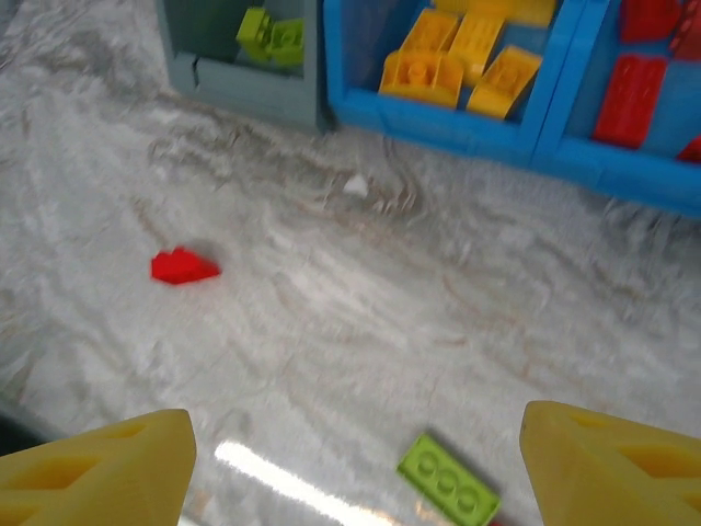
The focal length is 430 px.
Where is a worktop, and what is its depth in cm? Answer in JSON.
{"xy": [383, 285], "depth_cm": 33.2}
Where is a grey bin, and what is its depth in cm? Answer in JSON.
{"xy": [236, 93], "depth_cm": 35.3}
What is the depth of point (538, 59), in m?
0.339
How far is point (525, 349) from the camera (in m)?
0.296
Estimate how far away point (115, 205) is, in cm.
42.1
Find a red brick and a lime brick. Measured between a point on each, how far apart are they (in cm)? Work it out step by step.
Red brick: at (181, 266), depth ≈ 34.8 cm
Lime brick: at (449, 479), depth ≈ 28.0 cm
Gap across the image ≈ 24.7 cm
Depth gap = 34.8 − 28.0 = 6.8 cm
Distance = √(gap across the image² + depth gap²) = √(24.7² + 6.8²) = 25.6 cm
